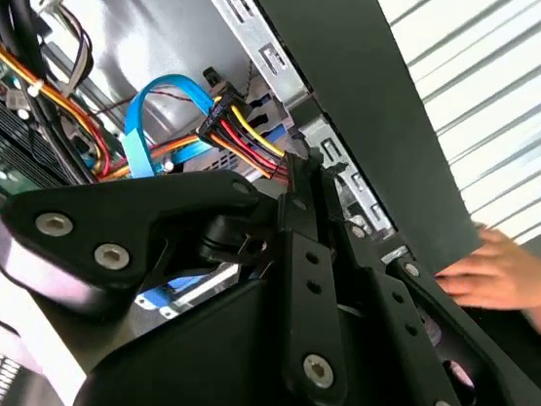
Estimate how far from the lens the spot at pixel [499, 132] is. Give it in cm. 38.0 centimetres
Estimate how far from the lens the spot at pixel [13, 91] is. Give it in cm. 26.3 centimetres
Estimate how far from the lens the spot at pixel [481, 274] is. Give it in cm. 42.6 centimetres
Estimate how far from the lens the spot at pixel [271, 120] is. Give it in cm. 23.5 centimetres
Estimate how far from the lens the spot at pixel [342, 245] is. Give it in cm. 11.7 centimetres
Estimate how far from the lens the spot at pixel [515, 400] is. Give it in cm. 8.0 centimetres
